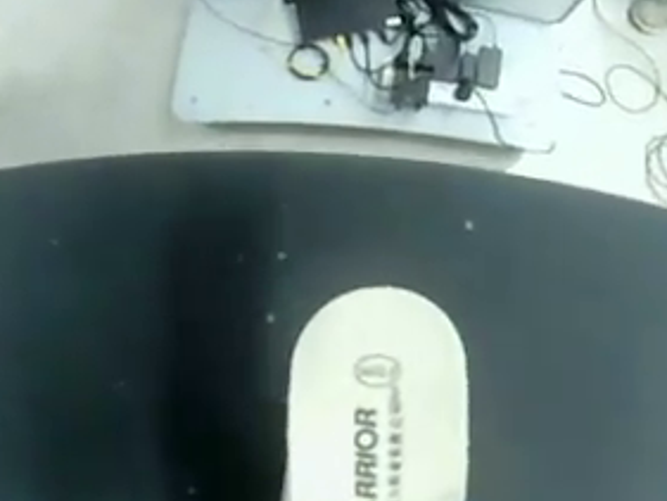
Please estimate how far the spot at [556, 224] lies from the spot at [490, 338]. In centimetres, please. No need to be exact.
9 centimetres
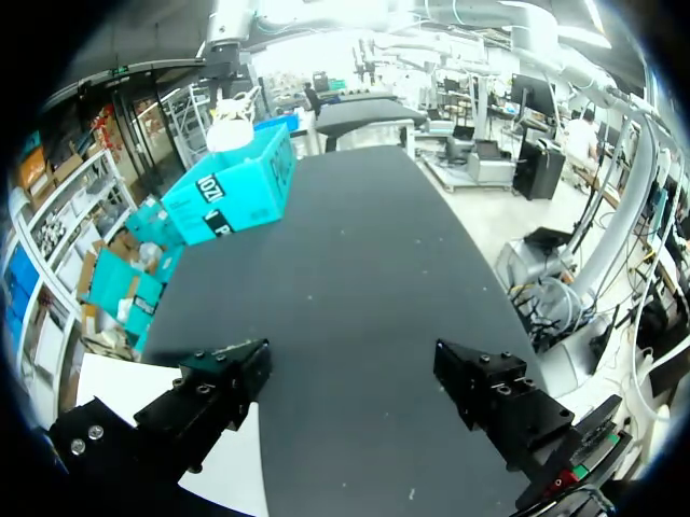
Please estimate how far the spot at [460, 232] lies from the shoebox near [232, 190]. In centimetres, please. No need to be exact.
48 centimetres
